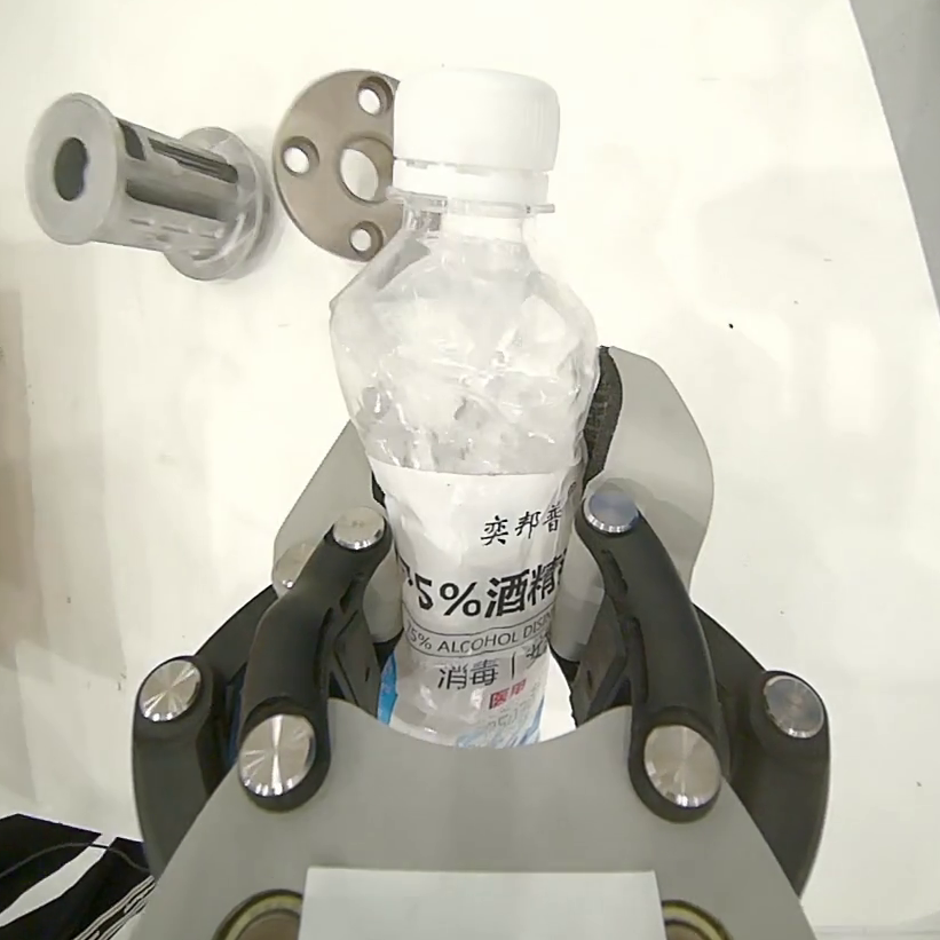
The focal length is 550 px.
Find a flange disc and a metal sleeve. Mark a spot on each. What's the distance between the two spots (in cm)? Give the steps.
Flange disc: pixel (324, 165), depth ≈ 17.2 cm
Metal sleeve: pixel (142, 187), depth ≈ 16.9 cm
Offset across the image ≈ 5.6 cm
Depth offset = 17.2 − 16.9 = 0.3 cm
Total distance = √(offset across the image² + depth offset²) = √(5.6² + 0.3²) = 5.6 cm
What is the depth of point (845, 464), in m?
0.15
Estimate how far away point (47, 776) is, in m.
0.32
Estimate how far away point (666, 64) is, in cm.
15.9
